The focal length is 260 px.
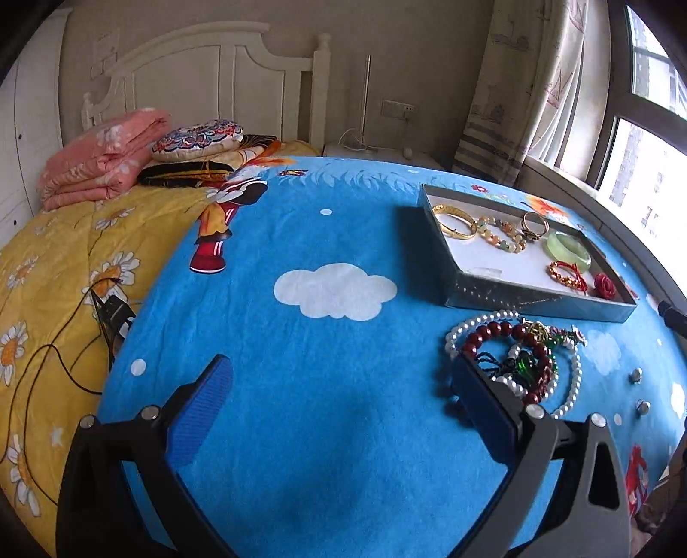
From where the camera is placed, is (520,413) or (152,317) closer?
(520,413)

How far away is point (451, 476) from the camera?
0.10 metres

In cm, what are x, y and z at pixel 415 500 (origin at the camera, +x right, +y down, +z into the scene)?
(3.5, 10.4, 9.1)

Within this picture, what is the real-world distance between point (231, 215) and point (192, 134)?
2.492 feet

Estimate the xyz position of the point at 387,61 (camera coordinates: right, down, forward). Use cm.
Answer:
(20.1, -99.5, 87.1)

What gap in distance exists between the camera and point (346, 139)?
1.10 meters

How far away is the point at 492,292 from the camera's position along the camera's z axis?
173 millimetres

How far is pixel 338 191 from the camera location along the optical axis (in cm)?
32.5

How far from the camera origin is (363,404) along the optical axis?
131 millimetres

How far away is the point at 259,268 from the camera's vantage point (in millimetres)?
203

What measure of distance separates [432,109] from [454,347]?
1.28 m

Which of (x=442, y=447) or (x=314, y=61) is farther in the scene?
(x=314, y=61)

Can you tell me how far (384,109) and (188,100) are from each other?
3.148 ft

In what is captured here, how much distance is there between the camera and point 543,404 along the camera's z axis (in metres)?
0.13

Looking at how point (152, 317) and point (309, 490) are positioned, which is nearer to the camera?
point (309, 490)

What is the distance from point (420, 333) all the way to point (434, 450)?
0.08m

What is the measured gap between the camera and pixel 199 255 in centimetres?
20.8

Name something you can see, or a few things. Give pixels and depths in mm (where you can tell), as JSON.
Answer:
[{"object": "blue cartoon blanket", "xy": [335, 378], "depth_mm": 141}, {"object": "shallow grey box", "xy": [528, 300], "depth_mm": 174}, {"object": "yellow quilt", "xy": [52, 274]}]
